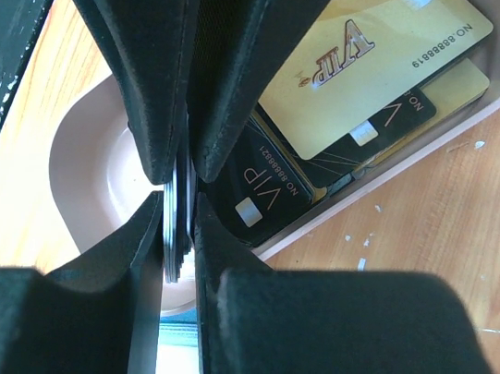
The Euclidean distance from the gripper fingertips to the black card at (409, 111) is 9 centimetres.
